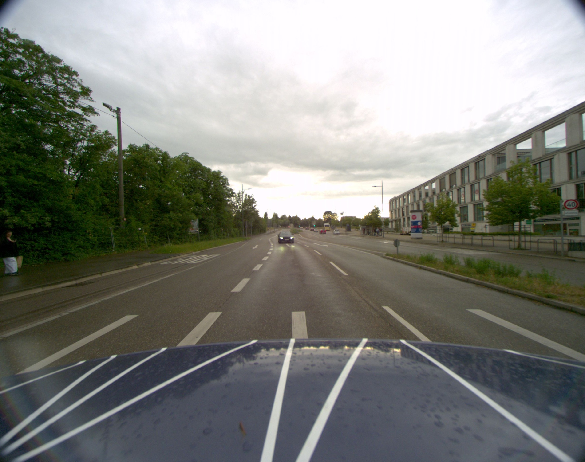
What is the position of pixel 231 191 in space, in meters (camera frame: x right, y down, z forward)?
(-11.42, -7.36, 40.03)

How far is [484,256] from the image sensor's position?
13738mm

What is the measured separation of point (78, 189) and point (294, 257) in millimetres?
17049

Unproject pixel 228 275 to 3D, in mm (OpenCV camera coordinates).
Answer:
(-2522, 1756, 8422)

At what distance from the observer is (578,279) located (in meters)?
7.57

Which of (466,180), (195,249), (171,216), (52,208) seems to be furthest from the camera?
(466,180)

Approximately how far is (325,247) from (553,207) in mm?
15504

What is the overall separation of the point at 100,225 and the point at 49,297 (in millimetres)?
10612

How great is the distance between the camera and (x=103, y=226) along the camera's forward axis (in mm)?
15335

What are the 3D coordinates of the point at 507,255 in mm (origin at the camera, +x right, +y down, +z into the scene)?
(13856, 1570, 13700)

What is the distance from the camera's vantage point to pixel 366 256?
12.4 meters

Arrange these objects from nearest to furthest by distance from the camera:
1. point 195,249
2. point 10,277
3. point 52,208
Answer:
point 10,277
point 52,208
point 195,249

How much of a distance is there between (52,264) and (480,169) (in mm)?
57629

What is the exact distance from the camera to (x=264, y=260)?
1193 centimetres

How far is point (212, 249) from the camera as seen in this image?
20.4 metres

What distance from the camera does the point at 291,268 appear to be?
8.99 meters

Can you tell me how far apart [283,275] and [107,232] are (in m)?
14.5

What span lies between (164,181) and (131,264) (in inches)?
679

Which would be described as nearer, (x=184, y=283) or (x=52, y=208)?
(x=184, y=283)

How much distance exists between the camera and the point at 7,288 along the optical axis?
264 inches

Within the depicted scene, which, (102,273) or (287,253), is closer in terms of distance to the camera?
(102,273)

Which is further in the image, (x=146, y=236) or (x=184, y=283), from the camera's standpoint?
(x=146, y=236)

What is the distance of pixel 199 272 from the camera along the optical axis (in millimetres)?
9320
